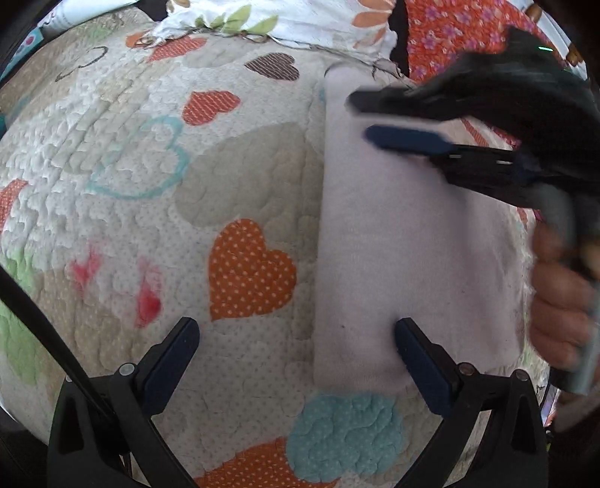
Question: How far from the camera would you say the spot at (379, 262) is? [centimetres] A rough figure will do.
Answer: 12

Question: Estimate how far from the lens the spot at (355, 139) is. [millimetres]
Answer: 142

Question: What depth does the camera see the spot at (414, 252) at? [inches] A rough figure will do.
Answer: 5

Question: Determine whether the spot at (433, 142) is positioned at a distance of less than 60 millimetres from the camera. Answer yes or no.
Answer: no

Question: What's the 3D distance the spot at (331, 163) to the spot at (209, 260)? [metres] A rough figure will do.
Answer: 0.10

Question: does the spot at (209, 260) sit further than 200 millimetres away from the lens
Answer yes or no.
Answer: no

